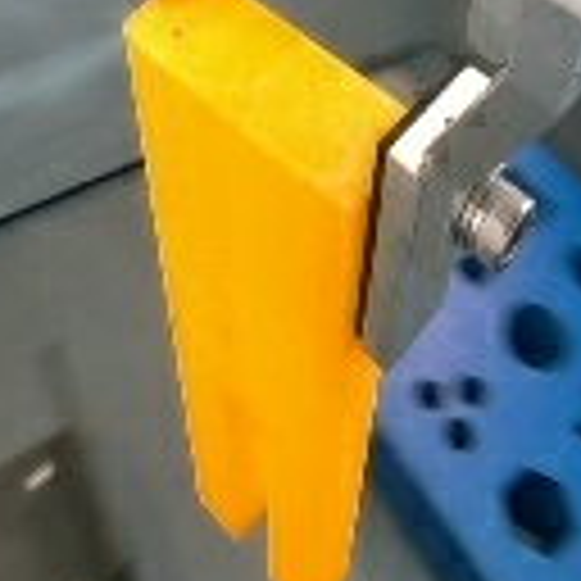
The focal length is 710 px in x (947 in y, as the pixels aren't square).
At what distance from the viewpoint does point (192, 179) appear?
13.8 centimetres

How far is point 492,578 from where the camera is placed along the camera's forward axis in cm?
38.6

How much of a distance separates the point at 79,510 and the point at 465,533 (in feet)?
0.775

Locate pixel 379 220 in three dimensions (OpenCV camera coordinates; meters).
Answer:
(0.014, -0.008, 0.116)

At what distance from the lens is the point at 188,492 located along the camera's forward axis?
45.8 centimetres

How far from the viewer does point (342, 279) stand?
12.6 centimetres

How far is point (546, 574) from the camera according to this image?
0.389 meters

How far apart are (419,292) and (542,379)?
359 mm

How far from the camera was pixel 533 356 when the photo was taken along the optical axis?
508 mm

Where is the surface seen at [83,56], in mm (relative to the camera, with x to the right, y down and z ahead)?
(-170, -144, 581)

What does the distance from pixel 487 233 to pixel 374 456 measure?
0.352 meters

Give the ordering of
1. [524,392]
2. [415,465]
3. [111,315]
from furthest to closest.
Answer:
[111,315] → [524,392] → [415,465]

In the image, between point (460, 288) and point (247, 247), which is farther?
point (460, 288)

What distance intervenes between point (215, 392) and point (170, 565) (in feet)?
0.920

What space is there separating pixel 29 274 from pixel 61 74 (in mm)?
128

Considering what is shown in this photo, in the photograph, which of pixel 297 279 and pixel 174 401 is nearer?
pixel 297 279

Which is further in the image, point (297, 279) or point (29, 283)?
point (29, 283)

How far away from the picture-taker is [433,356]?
1.501 ft

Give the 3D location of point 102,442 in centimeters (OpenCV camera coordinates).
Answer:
(-12.8, 7.8, 47.2)

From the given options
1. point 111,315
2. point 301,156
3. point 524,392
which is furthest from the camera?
point 111,315

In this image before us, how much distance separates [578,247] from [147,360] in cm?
31.3

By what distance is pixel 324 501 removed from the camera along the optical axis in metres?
0.184

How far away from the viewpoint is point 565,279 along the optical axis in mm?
496
